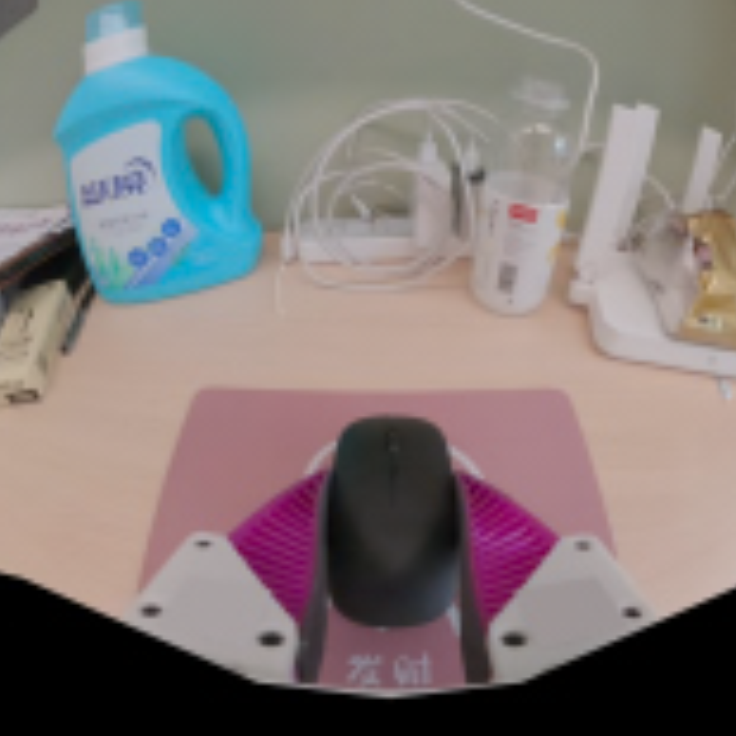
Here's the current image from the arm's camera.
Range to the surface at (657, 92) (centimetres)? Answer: Approximately 27.4 cm.
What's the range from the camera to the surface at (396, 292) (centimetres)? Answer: Approximately 35.3 cm.
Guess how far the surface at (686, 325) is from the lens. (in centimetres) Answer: Approximately 24.2 cm.
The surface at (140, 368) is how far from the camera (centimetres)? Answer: Approximately 29.5 cm.
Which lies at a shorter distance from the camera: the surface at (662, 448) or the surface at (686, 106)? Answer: The surface at (662, 448).
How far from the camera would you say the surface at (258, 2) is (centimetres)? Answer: Approximately 25.5 cm.
